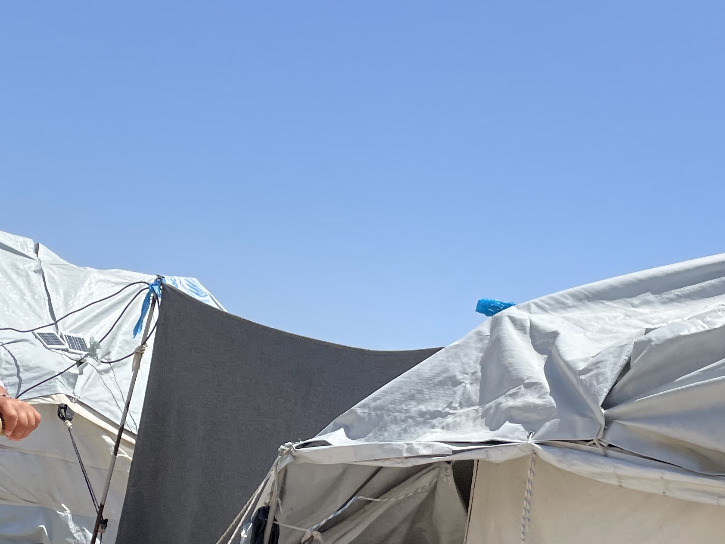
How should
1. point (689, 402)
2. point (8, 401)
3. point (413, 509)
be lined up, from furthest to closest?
1. point (413, 509)
2. point (689, 402)
3. point (8, 401)

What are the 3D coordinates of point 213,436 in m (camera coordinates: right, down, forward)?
(-1.05, 1.16, 8.32)

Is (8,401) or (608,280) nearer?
(8,401)

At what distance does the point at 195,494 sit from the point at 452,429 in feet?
13.0

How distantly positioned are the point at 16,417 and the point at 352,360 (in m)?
5.86

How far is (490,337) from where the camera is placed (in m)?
5.15

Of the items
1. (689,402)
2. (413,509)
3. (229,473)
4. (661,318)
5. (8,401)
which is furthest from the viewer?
(229,473)

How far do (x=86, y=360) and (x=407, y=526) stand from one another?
5.40m

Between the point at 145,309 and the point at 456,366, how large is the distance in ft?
15.9

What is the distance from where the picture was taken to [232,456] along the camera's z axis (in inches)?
324

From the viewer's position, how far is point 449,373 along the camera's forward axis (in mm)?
5104

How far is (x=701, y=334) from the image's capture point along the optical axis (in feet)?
13.5

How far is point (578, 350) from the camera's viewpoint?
15.1 feet

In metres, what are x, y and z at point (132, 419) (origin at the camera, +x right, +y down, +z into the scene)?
(-2.00, 1.29, 10.27)

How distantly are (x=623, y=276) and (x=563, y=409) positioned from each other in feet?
3.71

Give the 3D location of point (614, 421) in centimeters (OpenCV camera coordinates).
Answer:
(86, 52, 415)

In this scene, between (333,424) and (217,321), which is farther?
(217,321)

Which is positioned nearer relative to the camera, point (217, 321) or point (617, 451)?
point (617, 451)

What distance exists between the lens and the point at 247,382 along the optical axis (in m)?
8.32

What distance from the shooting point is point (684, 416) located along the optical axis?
3.93 metres

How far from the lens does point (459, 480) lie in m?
5.88

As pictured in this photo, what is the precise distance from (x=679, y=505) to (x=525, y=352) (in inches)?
40.0

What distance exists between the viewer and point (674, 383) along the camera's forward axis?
406 centimetres
